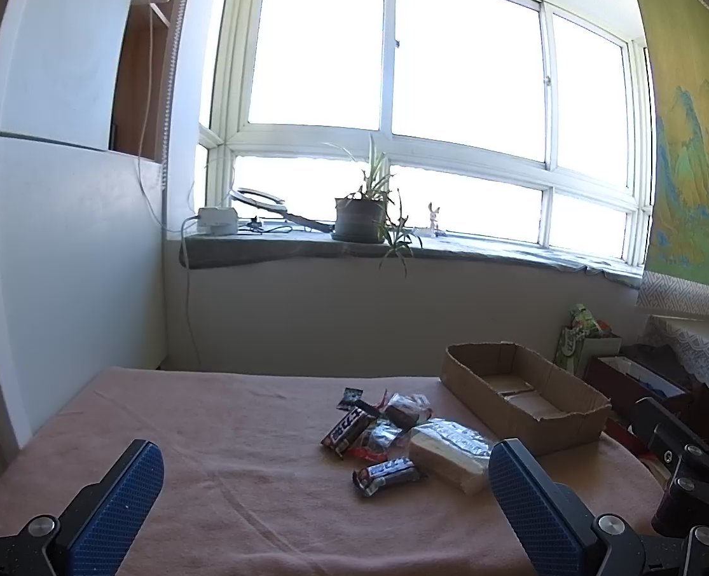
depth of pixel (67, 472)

Roughly 305 millimetres from the viewpoint.

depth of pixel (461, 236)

Roughly 1716 millimetres from the viewpoint.

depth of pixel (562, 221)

Roughly 1896 millimetres from the viewpoint.

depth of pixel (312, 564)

Roughly 256 millimetres from the viewpoint.

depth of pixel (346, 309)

Roughly 1014 millimetres from the viewpoint.

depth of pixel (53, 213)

Roughly 410 millimetres from the viewpoint.

